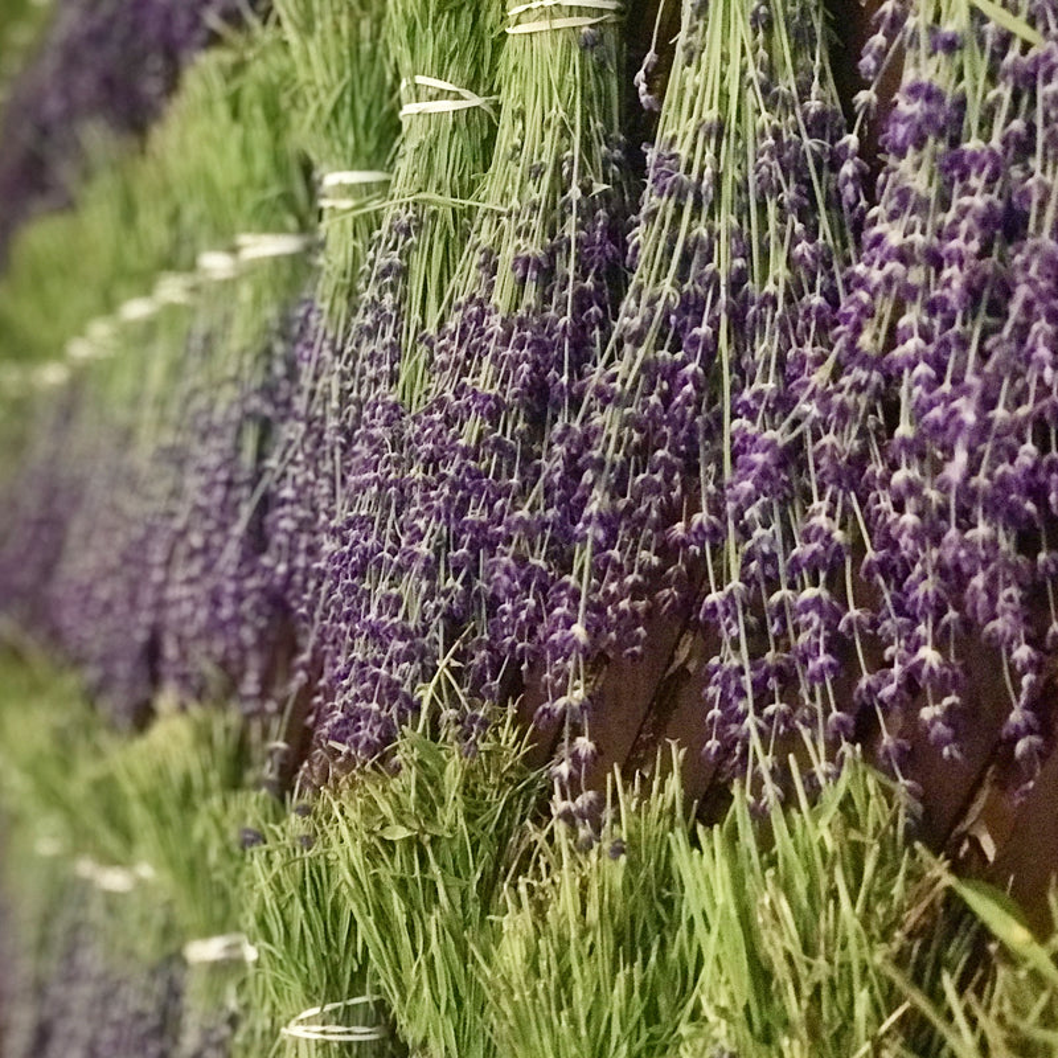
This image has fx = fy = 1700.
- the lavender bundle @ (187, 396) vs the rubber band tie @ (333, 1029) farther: The lavender bundle
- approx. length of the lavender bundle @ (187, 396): 14.3 in
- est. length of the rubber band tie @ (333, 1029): 1.7 in
